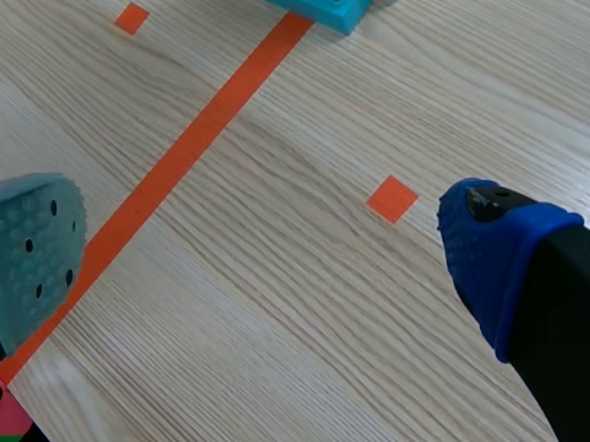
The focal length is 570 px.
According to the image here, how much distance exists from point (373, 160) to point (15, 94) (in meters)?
0.250

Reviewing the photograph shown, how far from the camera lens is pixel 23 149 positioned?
36.6cm

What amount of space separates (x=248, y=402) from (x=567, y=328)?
0.726ft

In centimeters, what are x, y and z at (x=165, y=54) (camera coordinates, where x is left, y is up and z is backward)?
(8.2, 10.7, -35.9)

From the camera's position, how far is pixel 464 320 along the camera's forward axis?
267mm

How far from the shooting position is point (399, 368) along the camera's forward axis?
26.9 centimetres

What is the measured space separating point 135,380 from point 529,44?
0.276 meters

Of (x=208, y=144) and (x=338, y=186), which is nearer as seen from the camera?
(x=338, y=186)

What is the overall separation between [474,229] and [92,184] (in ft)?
0.946

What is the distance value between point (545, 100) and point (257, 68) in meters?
0.164

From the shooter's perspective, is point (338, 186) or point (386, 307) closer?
point (386, 307)

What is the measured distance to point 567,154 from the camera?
275 mm

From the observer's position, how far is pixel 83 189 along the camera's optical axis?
0.345 meters

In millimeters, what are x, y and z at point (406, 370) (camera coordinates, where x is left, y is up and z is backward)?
(-52, -70, -268)

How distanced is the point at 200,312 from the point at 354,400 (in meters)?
0.091

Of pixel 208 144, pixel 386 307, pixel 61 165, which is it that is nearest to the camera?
pixel 386 307

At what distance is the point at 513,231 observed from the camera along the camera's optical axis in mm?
91

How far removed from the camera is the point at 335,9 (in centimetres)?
31.2

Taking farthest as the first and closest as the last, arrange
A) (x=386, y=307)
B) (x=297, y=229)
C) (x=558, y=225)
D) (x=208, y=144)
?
(x=208, y=144), (x=297, y=229), (x=386, y=307), (x=558, y=225)

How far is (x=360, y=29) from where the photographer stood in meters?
0.327

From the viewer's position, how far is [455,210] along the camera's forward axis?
107 millimetres

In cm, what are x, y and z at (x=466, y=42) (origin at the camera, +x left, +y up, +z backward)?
(-9.5, 9.9, -30.7)
